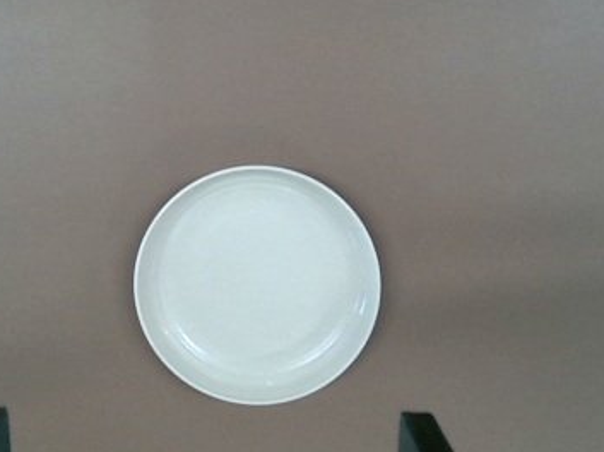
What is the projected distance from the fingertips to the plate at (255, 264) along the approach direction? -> approximately 38.1 centimetres
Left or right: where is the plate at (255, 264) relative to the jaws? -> right
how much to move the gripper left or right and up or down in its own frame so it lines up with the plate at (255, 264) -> right 1.6 centimetres; down 4.9 centimetres
